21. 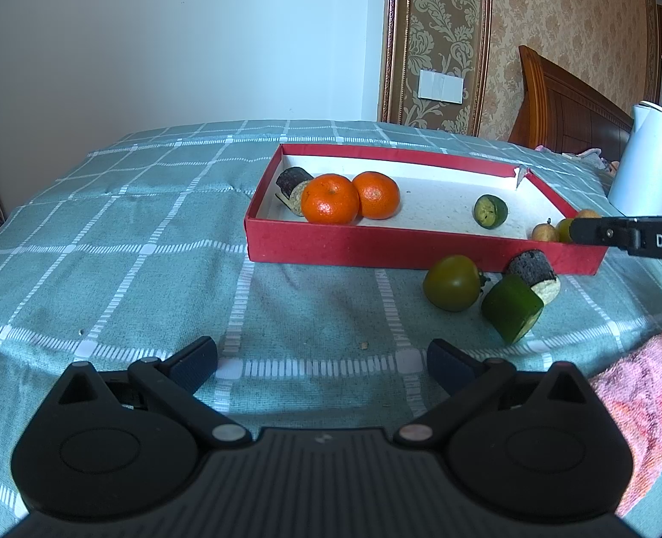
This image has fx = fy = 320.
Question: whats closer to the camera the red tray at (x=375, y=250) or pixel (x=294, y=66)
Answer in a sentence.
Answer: It's the red tray at (x=375, y=250).

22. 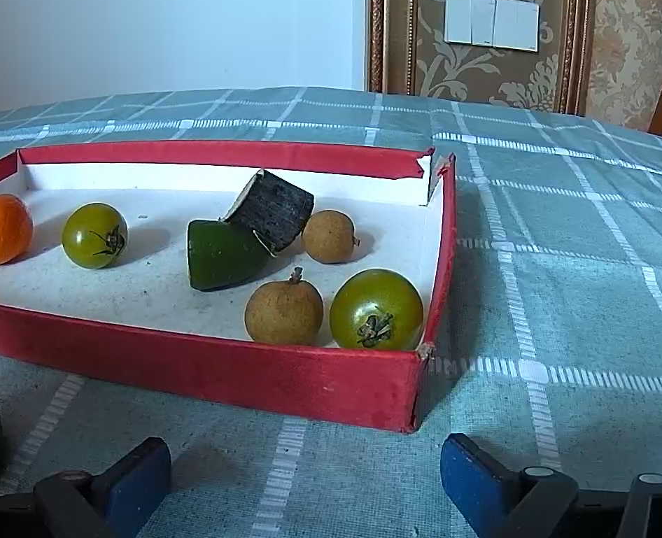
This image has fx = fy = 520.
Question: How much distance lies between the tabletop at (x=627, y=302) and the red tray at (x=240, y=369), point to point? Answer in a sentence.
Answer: They're about 19.7cm apart.

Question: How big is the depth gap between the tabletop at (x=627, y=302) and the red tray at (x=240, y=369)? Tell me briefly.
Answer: Just about 7.6cm.

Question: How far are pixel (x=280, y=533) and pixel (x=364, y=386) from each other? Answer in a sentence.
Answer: I'd say 5.1cm.

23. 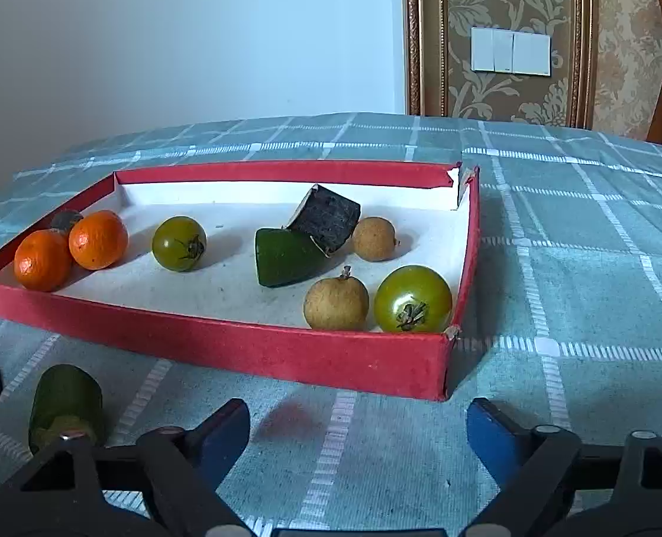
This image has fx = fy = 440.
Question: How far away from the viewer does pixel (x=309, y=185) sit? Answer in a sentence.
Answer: That's 32.8cm.

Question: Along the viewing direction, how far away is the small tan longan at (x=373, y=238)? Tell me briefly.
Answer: Roughly 24.6cm.

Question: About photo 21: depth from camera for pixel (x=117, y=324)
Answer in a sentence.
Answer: It's about 15.5cm away.

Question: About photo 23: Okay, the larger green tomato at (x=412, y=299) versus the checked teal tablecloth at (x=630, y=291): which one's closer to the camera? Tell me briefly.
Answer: Looks like the larger green tomato.

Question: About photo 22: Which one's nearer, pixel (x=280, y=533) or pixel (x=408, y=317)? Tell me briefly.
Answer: Closer: pixel (x=280, y=533)

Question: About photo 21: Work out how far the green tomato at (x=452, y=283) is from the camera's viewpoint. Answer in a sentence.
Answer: I'd say 17.3cm.

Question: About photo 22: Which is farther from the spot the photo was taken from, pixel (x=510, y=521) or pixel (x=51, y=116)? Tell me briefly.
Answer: Probably pixel (x=51, y=116).

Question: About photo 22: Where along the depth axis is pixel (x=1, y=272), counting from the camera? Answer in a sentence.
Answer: That's 24.9cm.

